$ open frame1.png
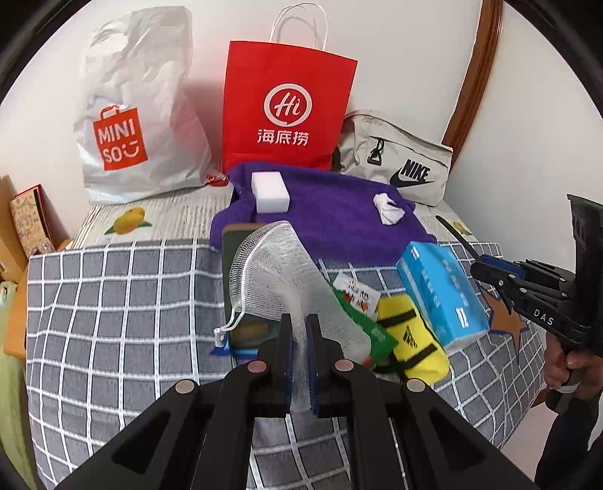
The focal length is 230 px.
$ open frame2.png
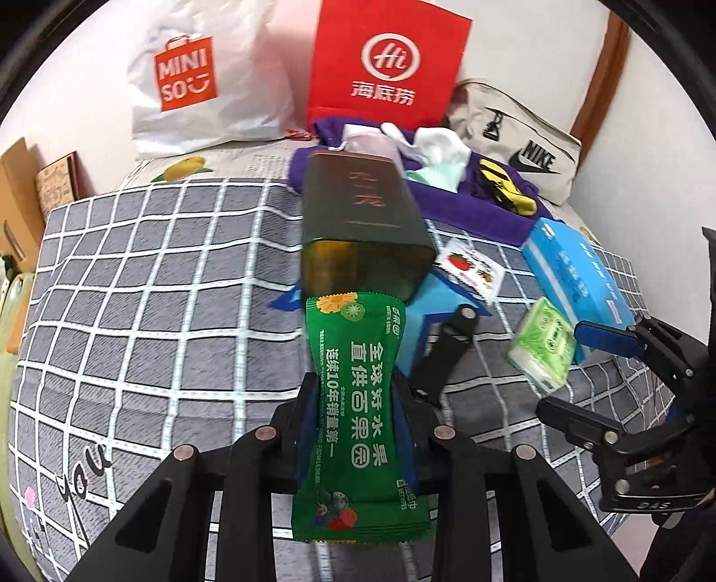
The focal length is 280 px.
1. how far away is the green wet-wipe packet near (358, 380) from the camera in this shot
0.116 m
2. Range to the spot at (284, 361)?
0.156 m
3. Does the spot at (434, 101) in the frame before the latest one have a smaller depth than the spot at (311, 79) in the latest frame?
no
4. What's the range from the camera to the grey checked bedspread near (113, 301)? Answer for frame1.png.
0.206 m
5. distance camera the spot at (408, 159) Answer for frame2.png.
0.344 m
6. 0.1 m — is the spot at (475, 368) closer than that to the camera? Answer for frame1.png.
no
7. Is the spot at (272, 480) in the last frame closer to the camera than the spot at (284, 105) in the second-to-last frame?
yes
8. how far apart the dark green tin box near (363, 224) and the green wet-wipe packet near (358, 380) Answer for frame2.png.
0.086 m
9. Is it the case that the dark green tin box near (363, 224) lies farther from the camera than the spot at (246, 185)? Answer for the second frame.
no
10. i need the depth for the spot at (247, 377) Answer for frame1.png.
0.073 m
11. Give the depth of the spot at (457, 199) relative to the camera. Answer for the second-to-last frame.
0.656 m
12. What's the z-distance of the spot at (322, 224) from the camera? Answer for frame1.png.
0.368 m
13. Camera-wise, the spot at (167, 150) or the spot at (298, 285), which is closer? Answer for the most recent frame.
the spot at (298, 285)
